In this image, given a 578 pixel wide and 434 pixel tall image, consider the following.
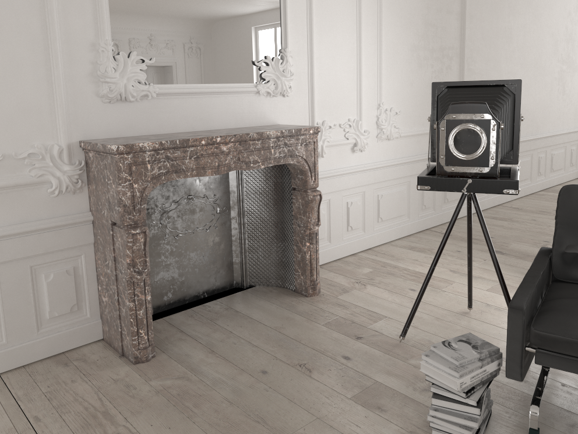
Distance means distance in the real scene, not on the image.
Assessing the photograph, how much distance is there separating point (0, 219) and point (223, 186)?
1.52 metres

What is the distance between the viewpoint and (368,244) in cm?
489

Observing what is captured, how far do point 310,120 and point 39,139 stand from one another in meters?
2.08

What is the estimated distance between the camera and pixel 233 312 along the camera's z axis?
142 inches

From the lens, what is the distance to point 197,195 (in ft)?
12.1

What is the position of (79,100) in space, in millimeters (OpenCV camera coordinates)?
(-1212, -675, 2939)

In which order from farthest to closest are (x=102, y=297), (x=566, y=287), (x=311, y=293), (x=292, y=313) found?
(x=311, y=293) → (x=292, y=313) → (x=102, y=297) → (x=566, y=287)

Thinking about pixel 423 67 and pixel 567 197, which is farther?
pixel 423 67

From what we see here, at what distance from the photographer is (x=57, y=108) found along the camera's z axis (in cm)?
286

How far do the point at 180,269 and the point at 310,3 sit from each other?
2.27 meters

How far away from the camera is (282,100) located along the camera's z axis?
3.94 m

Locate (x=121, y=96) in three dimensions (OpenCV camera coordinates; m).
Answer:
(-1.02, -0.73, 3.08)

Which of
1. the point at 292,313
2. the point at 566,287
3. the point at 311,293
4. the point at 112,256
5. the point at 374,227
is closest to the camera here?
the point at 566,287

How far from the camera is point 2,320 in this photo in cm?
287

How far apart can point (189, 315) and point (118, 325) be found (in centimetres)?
63

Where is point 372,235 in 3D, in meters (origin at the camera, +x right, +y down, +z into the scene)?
(0.79, 0.17, 4.91)

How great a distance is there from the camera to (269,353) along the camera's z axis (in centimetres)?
305

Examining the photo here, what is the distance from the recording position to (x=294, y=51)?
3.94 metres

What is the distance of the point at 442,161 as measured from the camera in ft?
8.99

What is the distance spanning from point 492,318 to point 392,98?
2.31 metres

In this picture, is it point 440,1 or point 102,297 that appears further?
point 440,1

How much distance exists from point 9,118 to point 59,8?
0.67m

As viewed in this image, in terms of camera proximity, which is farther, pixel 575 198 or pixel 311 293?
pixel 311 293
